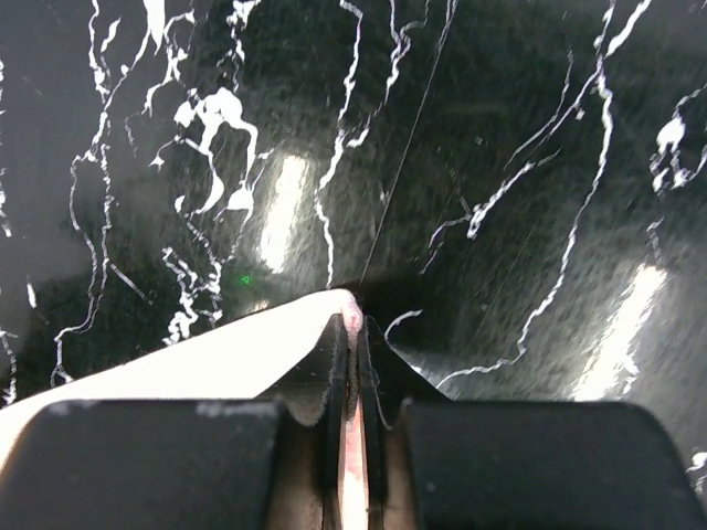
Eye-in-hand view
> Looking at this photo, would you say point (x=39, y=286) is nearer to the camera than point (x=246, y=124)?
no
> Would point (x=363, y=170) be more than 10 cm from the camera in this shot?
yes
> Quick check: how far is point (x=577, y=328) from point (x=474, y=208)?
about 5.1 cm
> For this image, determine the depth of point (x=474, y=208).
about 13.4 cm
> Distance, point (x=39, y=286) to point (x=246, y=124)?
about 11.7 cm
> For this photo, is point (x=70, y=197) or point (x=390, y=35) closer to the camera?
point (x=390, y=35)
